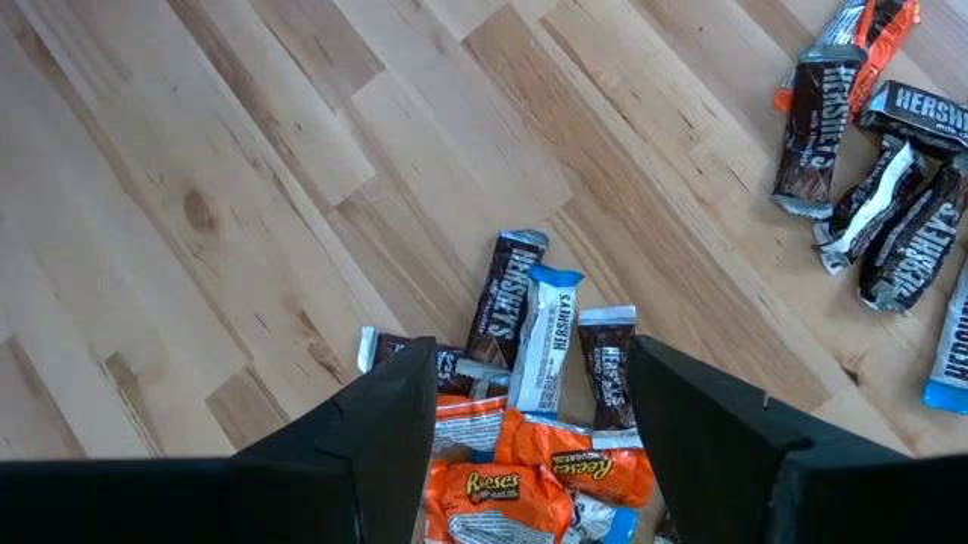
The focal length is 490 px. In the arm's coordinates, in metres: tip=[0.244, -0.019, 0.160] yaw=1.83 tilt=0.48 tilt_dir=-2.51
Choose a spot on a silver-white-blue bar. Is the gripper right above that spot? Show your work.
Silver-white-blue bar: pixel (543, 340)
Where the gripper would land: (567, 333)
Offset right in the image ≈ -0.012 m
Offset up in the image ≈ -0.004 m
Image right, in the arm's axes = (cos(yaw), sin(yaw)) = (cos(1.83), sin(1.83)) = (-0.256, 0.967)
Image up, in the arm's axes = (-sin(yaw), cos(yaw)) = (-0.967, -0.256)
Move = offset right × image right + offset up × image up = -0.012 × (-0.256, 0.967) + (-0.004) × (-0.967, -0.256) = (0.007, -0.011) m
New position = tip + move = (0.244, -0.019) + (0.007, -0.011) = (0.251, -0.030) m
Length of the move = √(0.007² + (-0.011)²) = 0.013 m
Lined up (within 0.02 m)? 0.013 < 0.02, so yes
